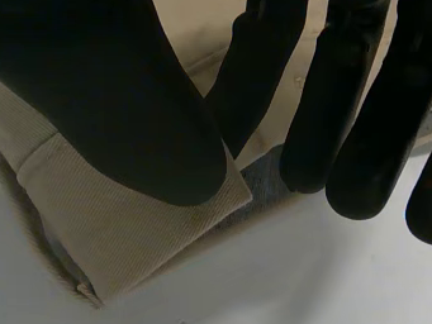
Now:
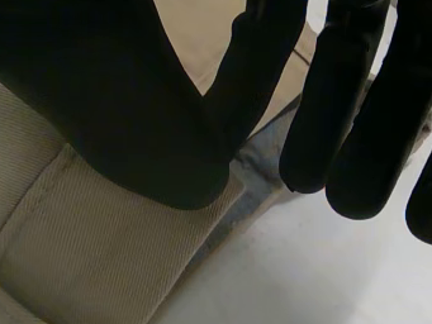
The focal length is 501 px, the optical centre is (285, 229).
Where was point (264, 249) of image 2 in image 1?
hidden
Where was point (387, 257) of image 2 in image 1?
out of view
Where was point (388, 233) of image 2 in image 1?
out of view
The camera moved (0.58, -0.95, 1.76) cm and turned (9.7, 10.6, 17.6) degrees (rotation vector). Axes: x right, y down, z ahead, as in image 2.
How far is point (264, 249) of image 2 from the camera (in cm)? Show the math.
In image 1: hidden, so can't triangulate
Depth by eye ≈ 22.0 cm
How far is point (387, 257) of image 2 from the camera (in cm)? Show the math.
In image 1: out of view, so can't triangulate
Depth by eye ≈ 26.4 cm
